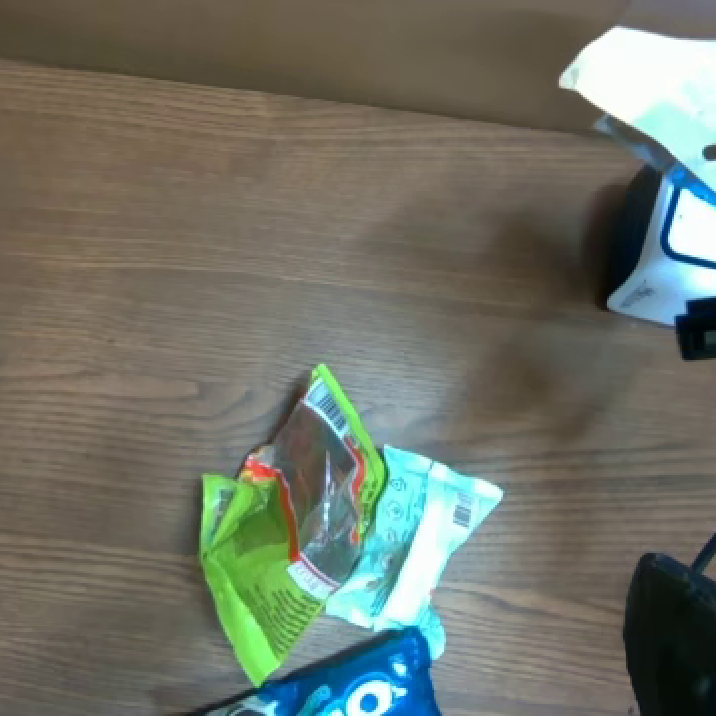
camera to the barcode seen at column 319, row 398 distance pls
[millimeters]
431 millimeters

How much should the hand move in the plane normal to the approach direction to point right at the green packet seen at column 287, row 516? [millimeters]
right by 5 millimeters; down by 195 millimeters

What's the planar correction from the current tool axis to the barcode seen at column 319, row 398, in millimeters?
right by 26 millimeters; down by 140 millimeters

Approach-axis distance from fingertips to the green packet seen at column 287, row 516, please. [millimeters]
252 millimeters

